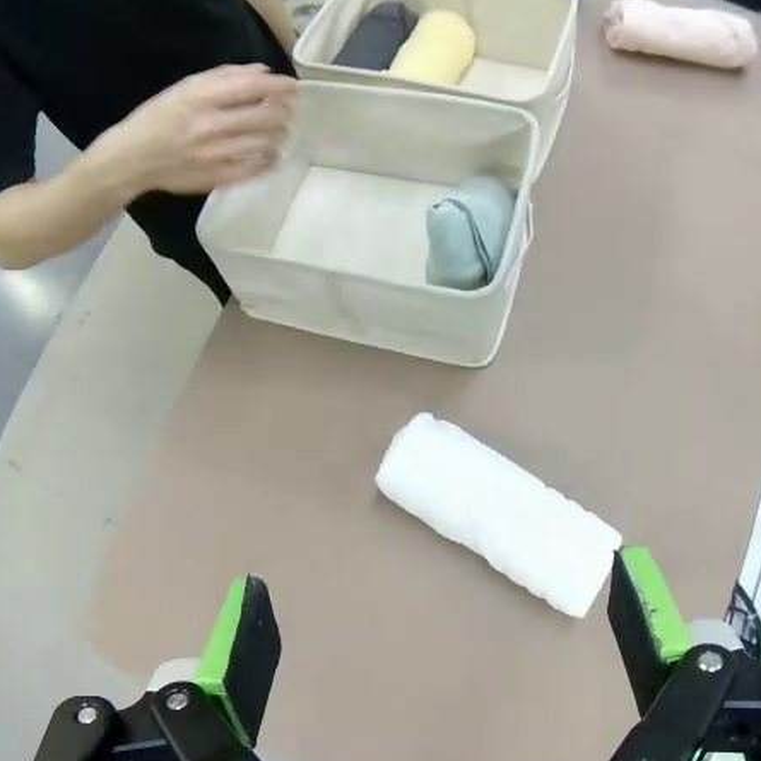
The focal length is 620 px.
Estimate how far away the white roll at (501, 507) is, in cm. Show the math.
True size ≈ 7.9 cm
Edges: (473, 551), (525, 471)
Apparent size = √((525 - 473)² + (551 - 471)²) = 95 px
Distance from the camera = focal length · true size / apparent size = 620 · 7.9 / 95 = 51.6 cm
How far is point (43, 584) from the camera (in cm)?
148.4
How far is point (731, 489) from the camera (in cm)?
53.1
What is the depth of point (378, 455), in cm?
59.2
